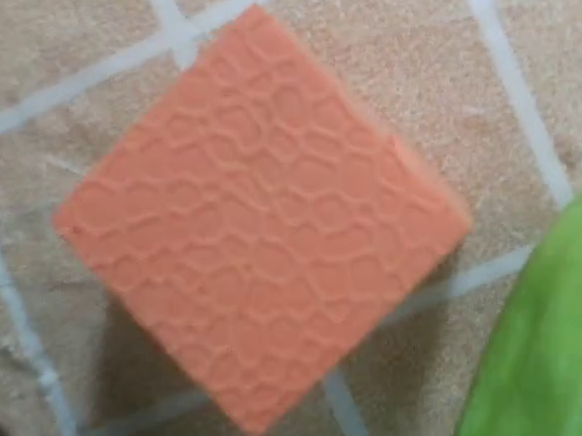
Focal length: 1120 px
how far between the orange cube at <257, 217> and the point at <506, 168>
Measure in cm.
~4.6 cm
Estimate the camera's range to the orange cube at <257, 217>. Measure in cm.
It's about 12.8 cm away.
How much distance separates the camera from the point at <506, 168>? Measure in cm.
That's 15.9 cm.
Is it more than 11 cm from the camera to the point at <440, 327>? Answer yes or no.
Yes.
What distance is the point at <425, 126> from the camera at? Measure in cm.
16.1 cm.
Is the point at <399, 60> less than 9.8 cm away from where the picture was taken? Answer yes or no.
No.
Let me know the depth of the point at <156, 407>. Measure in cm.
Depth: 16.9 cm.
